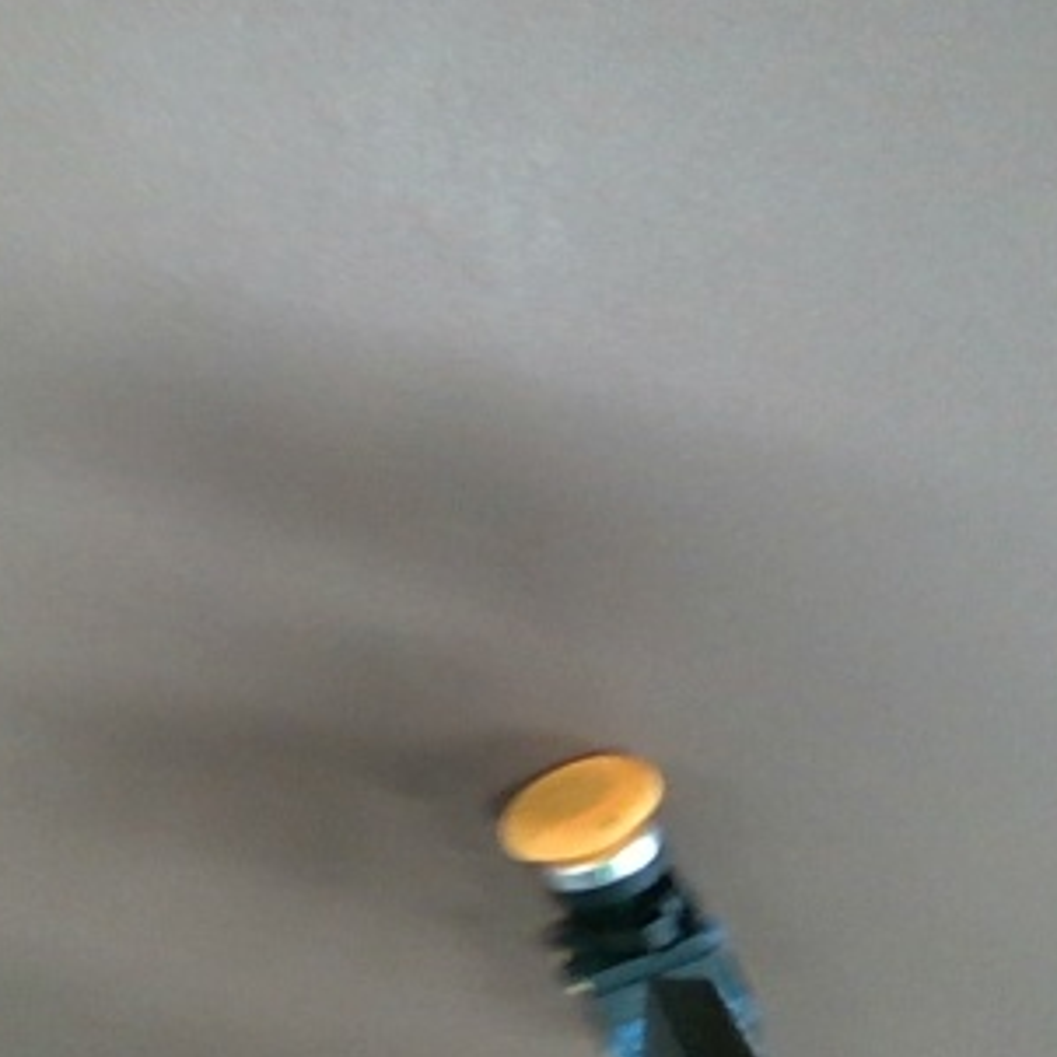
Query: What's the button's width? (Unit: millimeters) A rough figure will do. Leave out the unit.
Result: 26
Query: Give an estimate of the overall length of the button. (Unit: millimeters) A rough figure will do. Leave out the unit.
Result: 43
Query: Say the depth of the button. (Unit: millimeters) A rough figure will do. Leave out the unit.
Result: 323
